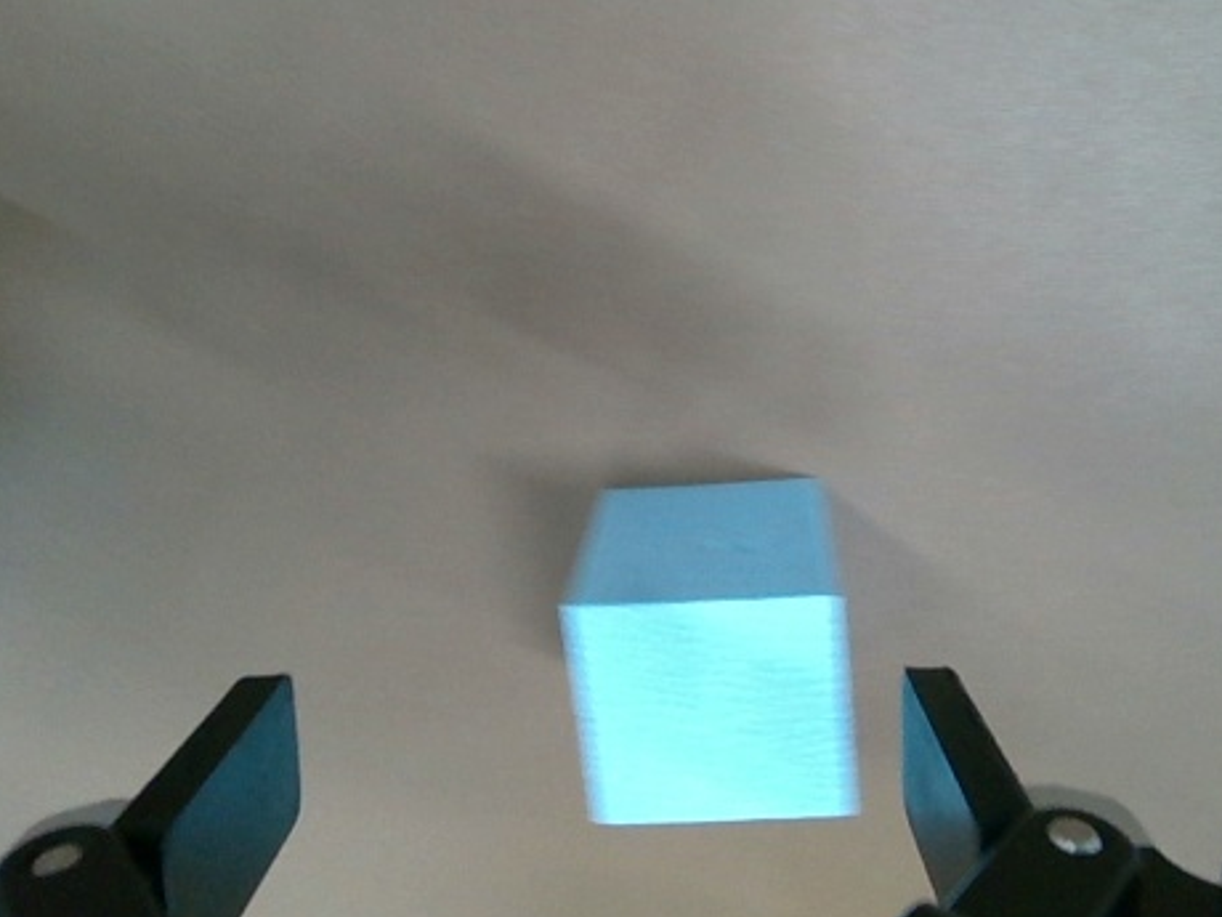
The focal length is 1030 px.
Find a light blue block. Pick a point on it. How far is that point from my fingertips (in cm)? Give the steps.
Where the fingertips would meet: at (600, 689), depth ≈ 16.4 cm
Light blue block: at (707, 649), depth ≈ 23.6 cm
Forward = object depth - fingertip depth = 23.6 - 16.4 = 7.2 cm
Right of the fingertips ≈ 2.0 cm
Down from the fingertips ≈ 1.7 cm
Straight-line distance = √(forward² + right² + down²) = √(7.2² + 2.0² + 1.7²) = 7.7 cm
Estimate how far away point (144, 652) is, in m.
0.312
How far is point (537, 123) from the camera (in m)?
0.258
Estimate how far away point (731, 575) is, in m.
0.241
